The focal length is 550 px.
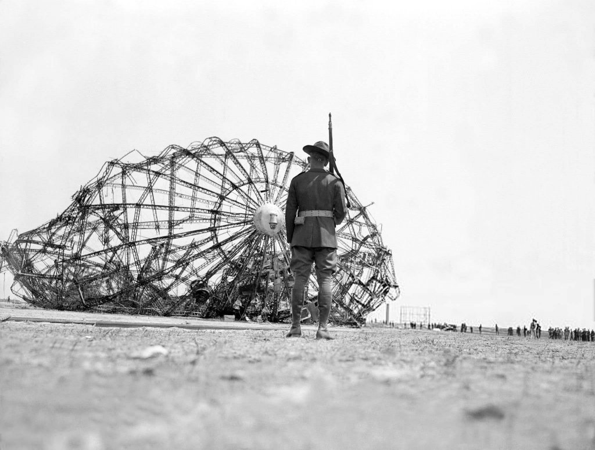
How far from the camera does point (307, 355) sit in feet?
14.3

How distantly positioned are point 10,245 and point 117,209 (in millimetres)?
11644

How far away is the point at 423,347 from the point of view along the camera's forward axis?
622 cm

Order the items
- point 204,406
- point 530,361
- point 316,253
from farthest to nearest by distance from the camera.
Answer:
point 316,253 → point 530,361 → point 204,406

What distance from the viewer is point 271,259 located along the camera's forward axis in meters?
23.4

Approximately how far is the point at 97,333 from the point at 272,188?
17.5 m

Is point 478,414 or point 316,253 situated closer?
point 478,414

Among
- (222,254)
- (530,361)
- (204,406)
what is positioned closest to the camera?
(204,406)

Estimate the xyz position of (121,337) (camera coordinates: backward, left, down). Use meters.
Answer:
(-5.82, 1.86, 1.19)

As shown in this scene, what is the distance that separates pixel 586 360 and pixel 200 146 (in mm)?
19355

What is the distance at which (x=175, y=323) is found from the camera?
12648 millimetres

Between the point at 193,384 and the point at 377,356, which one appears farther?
the point at 377,356

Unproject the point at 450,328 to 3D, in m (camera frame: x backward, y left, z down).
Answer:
(-58.03, -16.11, 10.96)

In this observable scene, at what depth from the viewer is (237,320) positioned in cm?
2333

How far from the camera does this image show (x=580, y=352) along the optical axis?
792cm

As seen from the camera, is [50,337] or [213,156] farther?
[213,156]

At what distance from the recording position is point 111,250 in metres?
22.7

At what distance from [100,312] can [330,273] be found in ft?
57.2

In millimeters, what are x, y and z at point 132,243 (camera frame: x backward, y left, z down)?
(-22297, 6686, 743)

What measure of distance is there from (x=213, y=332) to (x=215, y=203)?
47.9 feet

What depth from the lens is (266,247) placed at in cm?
2320

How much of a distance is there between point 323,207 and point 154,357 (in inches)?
161

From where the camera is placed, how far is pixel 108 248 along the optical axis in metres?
22.8
